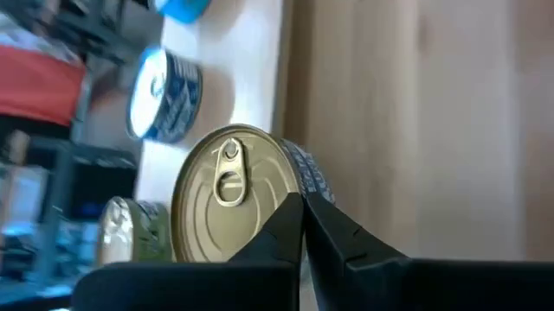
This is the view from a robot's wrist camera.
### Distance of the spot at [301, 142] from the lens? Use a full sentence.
The spot at [301, 142] lies at roughly 0.218 m from the camera.

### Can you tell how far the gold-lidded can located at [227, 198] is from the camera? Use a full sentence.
The range from the camera to the gold-lidded can located at [227, 198] is 0.136 m.

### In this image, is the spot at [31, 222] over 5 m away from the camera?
nope

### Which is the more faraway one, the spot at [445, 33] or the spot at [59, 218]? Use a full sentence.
Of the spot at [445, 33] and the spot at [59, 218], the one farther from the camera is the spot at [59, 218].

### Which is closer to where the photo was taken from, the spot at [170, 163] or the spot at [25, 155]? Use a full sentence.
Checking the spot at [170, 163] against the spot at [25, 155], the one with less depth is the spot at [170, 163].

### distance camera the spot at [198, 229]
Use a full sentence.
The z-distance from the camera to the spot at [198, 229] is 0.146 m.

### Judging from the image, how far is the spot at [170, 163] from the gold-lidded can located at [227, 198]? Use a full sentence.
The estimated distance from the gold-lidded can located at [227, 198] to the spot at [170, 163] is 0.150 m.

